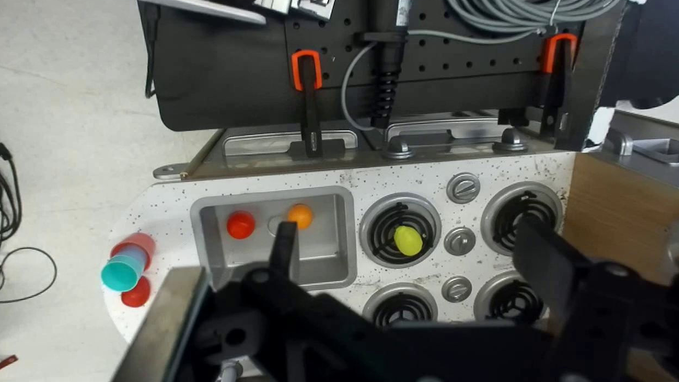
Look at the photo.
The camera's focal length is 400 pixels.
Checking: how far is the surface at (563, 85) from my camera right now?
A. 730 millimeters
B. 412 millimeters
B
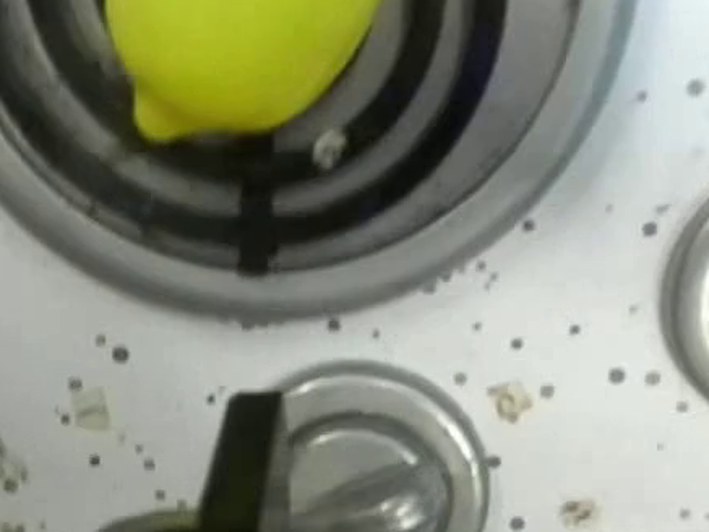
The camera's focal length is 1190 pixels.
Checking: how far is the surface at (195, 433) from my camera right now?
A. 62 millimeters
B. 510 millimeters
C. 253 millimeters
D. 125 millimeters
C
